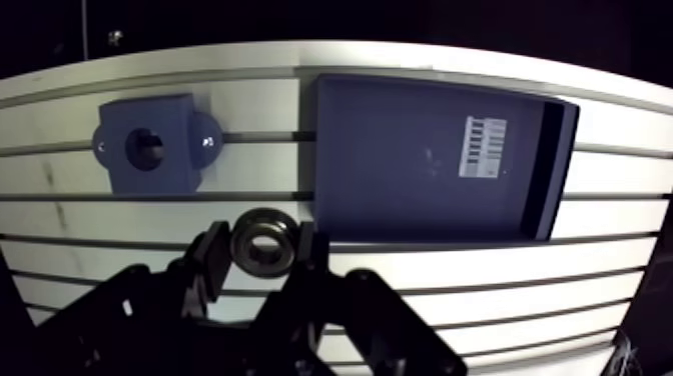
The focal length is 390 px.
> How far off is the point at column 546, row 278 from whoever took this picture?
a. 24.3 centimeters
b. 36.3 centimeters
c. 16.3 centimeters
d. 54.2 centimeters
b.
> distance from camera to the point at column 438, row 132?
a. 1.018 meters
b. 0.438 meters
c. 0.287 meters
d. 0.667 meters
c.
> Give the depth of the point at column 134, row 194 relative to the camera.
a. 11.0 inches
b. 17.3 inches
a.
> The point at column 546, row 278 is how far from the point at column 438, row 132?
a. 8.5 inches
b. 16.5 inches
a.
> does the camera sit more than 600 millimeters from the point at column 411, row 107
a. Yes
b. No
b.
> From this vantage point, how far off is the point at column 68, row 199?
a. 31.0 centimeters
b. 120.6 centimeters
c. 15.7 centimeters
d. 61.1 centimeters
a.
